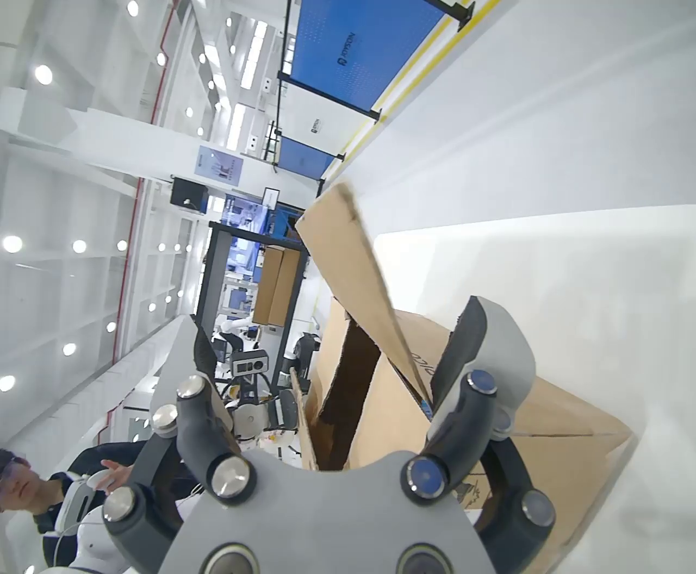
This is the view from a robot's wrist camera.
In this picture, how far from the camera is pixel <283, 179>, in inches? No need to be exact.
I'd say 165 inches.
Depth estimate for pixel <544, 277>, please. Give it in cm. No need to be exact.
Maybe 26 centimeters.
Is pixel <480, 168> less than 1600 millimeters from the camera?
yes
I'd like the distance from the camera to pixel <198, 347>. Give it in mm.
95 millimeters or so.
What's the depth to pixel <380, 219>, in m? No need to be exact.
Roughly 2.24 meters from the viewpoint.
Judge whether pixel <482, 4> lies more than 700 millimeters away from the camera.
yes
